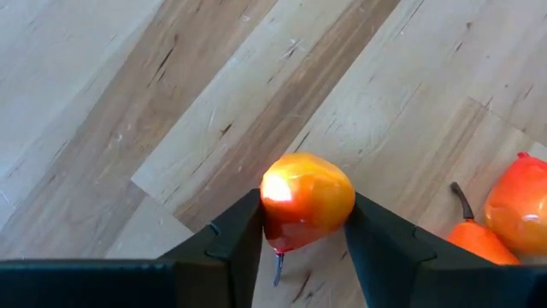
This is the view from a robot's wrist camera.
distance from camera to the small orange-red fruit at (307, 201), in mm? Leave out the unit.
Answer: 85
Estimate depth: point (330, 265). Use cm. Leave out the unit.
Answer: 10.5
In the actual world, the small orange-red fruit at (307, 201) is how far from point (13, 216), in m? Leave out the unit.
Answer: 0.120
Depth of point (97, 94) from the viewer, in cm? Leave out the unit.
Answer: 11.7
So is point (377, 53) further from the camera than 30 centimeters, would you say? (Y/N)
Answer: N.
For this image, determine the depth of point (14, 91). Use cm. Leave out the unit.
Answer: 11.8
